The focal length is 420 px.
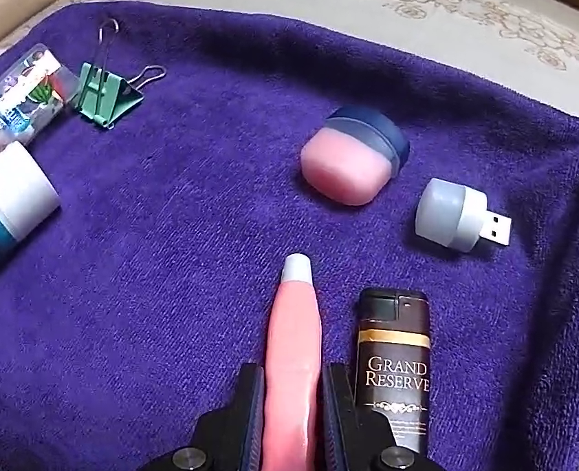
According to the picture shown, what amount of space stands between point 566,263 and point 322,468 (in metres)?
0.106

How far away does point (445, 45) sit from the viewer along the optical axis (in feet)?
0.828

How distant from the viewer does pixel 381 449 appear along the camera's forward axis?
3.08 inches

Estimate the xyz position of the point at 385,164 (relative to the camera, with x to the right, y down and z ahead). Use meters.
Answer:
(0.036, -0.027, 0.156)

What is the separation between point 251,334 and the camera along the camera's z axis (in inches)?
5.30

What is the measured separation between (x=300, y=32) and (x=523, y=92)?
0.143 m

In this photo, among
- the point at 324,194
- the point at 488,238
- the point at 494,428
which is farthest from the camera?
the point at 324,194

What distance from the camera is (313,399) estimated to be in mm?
112

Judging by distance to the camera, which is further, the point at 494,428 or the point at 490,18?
the point at 490,18

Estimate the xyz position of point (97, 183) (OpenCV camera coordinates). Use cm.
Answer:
(-8.6, -2.5, 17.6)

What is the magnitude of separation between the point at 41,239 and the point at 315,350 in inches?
4.92

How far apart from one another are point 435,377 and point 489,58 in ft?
0.732

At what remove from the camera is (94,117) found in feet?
0.651

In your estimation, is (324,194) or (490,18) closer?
(324,194)

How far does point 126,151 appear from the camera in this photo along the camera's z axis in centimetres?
18.7

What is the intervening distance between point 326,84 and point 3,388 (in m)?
0.190

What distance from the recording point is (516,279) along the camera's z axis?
0.143 metres

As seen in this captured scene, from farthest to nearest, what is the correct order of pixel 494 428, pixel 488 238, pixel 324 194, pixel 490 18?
pixel 490 18, pixel 324 194, pixel 488 238, pixel 494 428

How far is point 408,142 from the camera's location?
0.181 m

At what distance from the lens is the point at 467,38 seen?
0.853ft

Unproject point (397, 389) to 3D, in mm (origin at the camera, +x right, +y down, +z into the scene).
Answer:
(31, 43, 113)

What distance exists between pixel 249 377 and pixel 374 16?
0.880ft

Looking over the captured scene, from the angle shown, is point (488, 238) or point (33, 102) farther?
point (33, 102)
